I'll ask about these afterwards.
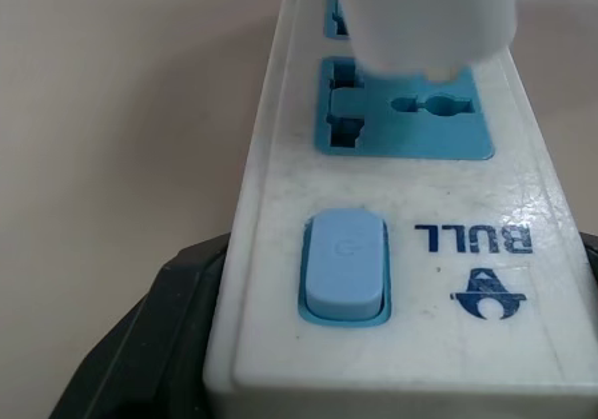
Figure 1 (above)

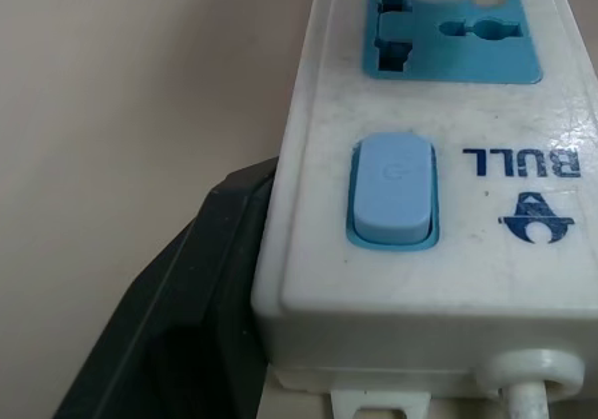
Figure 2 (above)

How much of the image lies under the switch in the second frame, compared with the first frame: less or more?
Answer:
more
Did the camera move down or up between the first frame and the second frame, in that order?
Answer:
down
